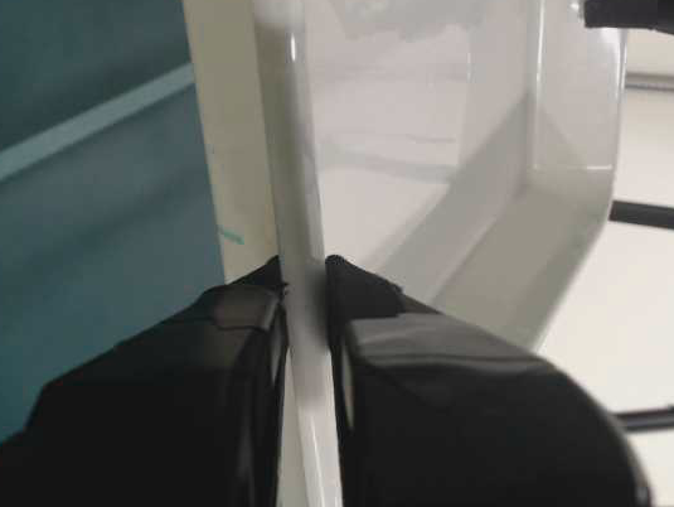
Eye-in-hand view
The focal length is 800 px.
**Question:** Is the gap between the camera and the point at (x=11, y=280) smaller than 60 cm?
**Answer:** yes

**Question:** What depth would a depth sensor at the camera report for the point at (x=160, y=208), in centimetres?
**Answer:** about 42.2 cm

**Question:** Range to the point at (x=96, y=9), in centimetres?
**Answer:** about 36.4 cm

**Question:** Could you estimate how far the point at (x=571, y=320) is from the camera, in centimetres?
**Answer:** about 134.4 cm

